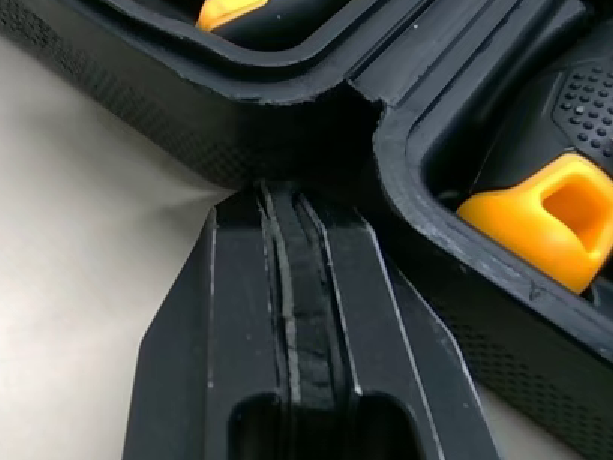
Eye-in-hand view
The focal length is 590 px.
1. Depth reading at the surface at (550,203)?
88 mm.
2. How far away does the surface at (0,366) sit from the point where this was shot?
86 mm.
3. Please verify whether the lens is less than 150 mm from the surface at (225,108).
Yes.
4. More than 50 mm between the camera and the surface at (586,176)?
Yes.
5. Tell me how far into the scene the surface at (33,432) sits, measured from the camera.
83 mm.
6. Is the gap between the camera and the surface at (592,283) smaller than 70 mm?
No.
7. Let me know the depth of the surface at (288,152).
88 mm.
8. In three-dimensional space, how far apart are the surface at (592,283) and the surface at (550,203)?
23 mm.
